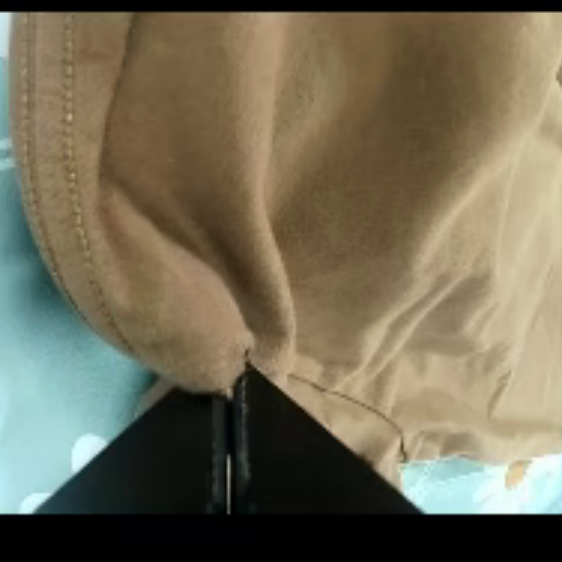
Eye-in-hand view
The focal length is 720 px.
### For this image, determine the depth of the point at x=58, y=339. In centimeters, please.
17.6

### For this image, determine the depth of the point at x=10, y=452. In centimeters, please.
17.8

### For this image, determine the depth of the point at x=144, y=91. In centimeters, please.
14.7

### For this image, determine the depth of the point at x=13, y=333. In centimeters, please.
16.6

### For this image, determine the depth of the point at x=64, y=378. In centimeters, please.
18.1

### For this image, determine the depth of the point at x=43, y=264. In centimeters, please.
16.6

